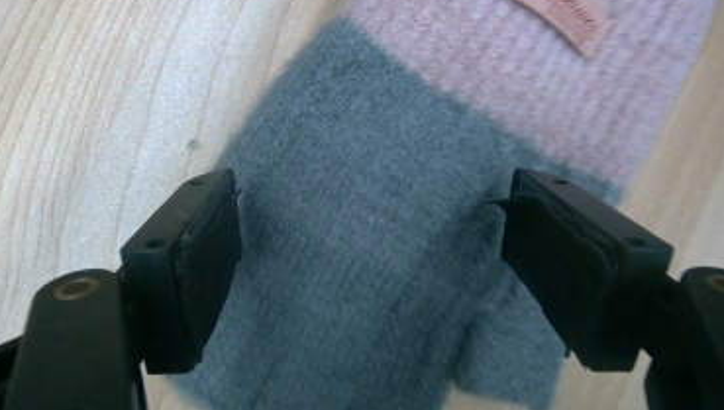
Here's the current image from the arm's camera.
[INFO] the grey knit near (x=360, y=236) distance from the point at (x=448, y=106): 4.8 cm.
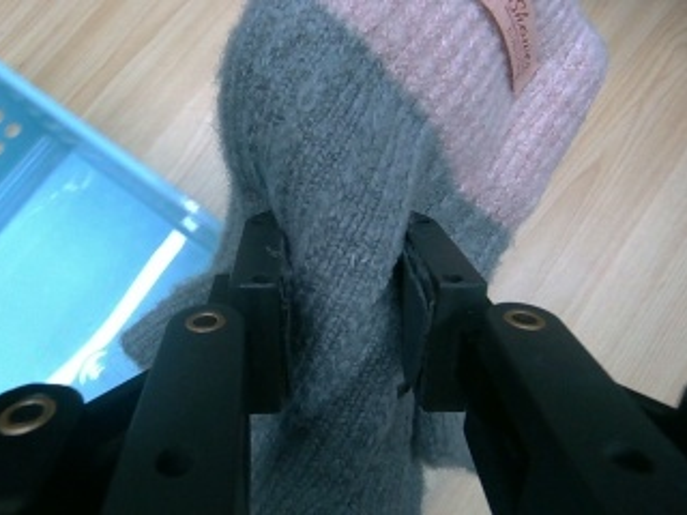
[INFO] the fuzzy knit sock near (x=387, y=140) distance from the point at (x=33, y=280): 27.0 cm.
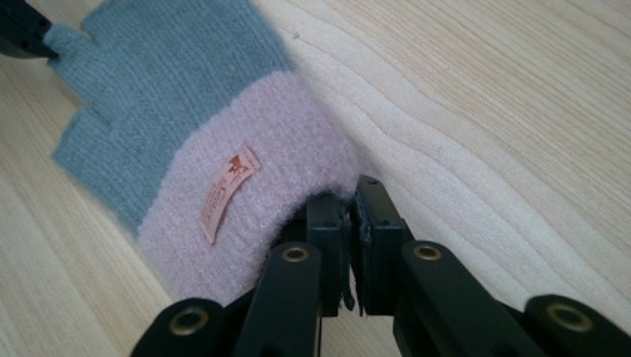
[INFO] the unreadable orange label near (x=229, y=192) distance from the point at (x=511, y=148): 12.3 cm.
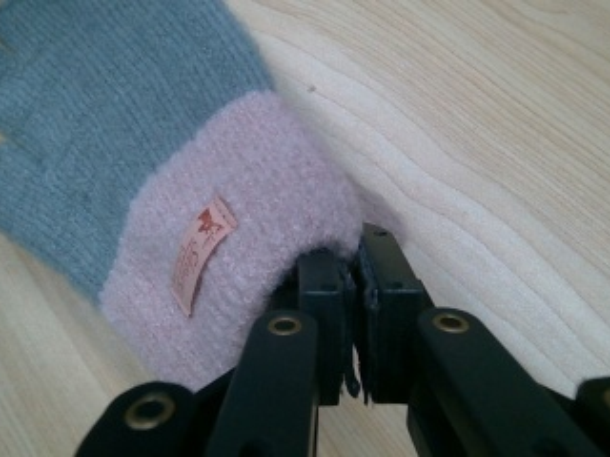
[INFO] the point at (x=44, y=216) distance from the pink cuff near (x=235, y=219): 9.6 cm.
